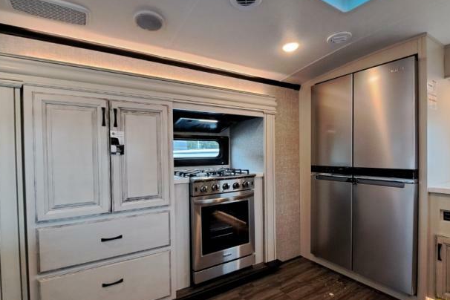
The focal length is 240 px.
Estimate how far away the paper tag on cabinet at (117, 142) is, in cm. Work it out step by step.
Edge pixels: (117, 130), (117, 155)
Real span ≈ 18.5 cm
Span in pixels = 155 - 130 = 25 px
Distance from the camera = focal length * real span / span in pixels = 240 * 18.5 / 25 = 177.6 cm
